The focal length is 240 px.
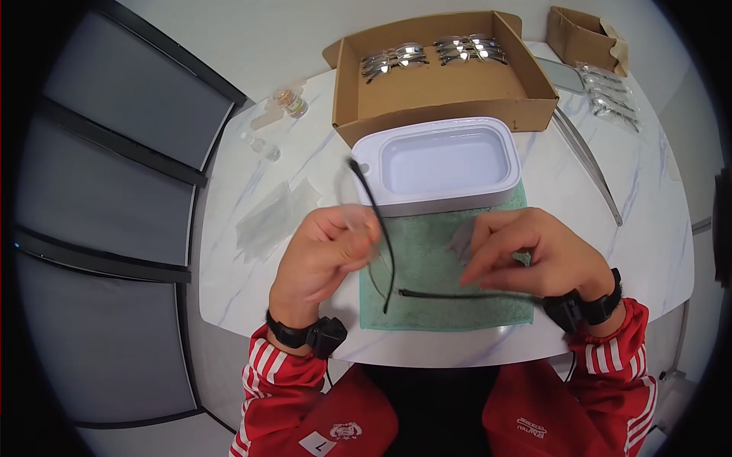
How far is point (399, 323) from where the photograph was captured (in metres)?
0.31

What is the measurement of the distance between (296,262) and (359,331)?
0.580 ft

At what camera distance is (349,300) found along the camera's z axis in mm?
342

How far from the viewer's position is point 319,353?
274 mm

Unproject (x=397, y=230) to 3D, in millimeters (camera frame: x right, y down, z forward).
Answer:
(35, 1, 334)

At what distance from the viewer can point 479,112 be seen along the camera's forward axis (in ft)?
0.84

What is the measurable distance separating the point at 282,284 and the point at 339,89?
0.36 m

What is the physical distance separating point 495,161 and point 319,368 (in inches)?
14.65

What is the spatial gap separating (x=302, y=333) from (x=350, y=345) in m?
0.09

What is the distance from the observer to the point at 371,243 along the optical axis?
0.630ft

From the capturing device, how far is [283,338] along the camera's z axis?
25.7 cm

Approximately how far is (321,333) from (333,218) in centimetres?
14.1

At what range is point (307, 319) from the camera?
0.26 meters

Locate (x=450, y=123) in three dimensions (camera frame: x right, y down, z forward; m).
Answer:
(0.099, -0.136, 0.268)

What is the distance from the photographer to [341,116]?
380 millimetres

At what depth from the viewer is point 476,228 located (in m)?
0.20

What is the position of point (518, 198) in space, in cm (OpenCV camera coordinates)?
(20.2, -4.3, 27.9)
